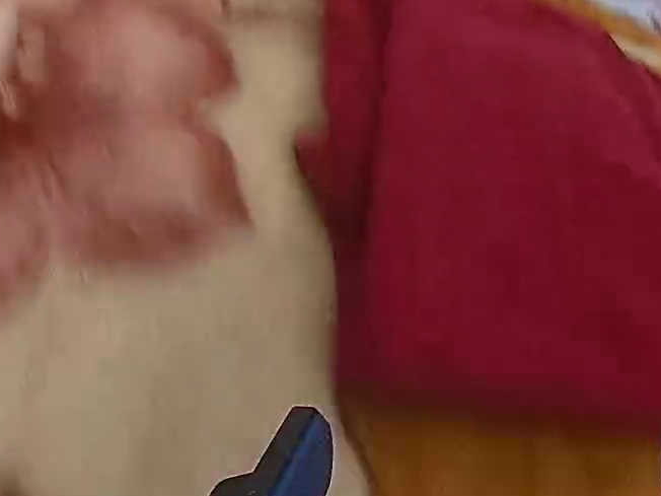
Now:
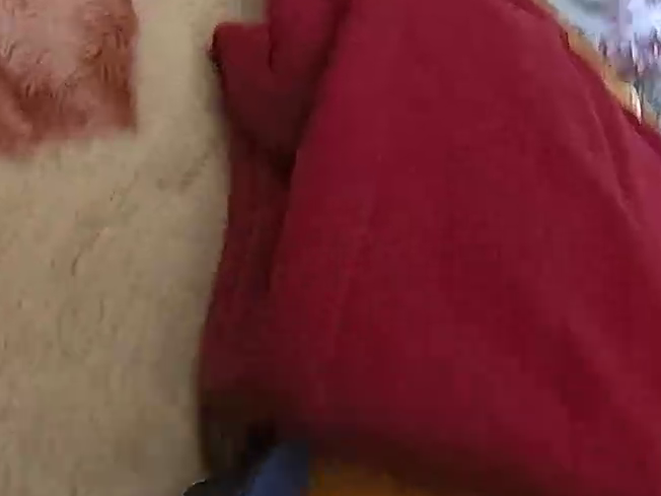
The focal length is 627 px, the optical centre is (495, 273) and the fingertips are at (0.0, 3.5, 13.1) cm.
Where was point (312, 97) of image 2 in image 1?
[371, 170]
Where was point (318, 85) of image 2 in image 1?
[373, 160]
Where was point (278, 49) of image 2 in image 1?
[337, 139]
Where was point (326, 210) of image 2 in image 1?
[395, 248]
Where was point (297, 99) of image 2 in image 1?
[362, 173]
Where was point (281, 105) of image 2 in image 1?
[352, 180]
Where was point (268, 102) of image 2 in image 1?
[342, 180]
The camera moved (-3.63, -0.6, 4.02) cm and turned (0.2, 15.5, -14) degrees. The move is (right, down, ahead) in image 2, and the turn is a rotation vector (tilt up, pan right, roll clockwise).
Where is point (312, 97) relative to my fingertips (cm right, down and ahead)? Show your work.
Match in image 1: (371, 170)
Lens distortion: too large to triangulate
Depth ≈ 12.8 cm
Right of the camera ≈ -4.0 cm
Down from the camera ≈ -3.8 cm
Offset = (right, down, depth) − fingertips = (-4.0, -3.8, 12.8) − (0.0, 3.5, 13.1) = (-4.0, -7.3, -0.3) cm
Would closing now pinch that exact spot? no
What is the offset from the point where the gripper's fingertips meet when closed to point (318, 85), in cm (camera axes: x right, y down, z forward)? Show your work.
Match in image 1: (373, 160)
Lens distortion: noticeable, but triangulation still works here
Without the rotation = (373, 160) rotated by (-0.2, -15.5, 14) degrees = (219, 102)
Disparity in x = 219 − 318 = -99 px
Pixels from centre = 219 − 495 = -276 px
Depth = (focal length × move right − pixels from centre × move ahead) / disparity = (627 × (-3.63) − (-276) × 4.02) / (-99) = (-2276.01 − (-1109.52)) / (-99) = -1166.49 / (-99) = 11.8 cm
Right of the camera ≈ -3.5 cm
Down from the camera ≈ -3.8 cm
Offset = (right, down, depth) − fingertips = (-3.5, -3.8, 11.8) − (0.0, 3.5, 13.1) = (-3.5, -7.3, -1.3) cm
Would closing now pinch that exact spot? no
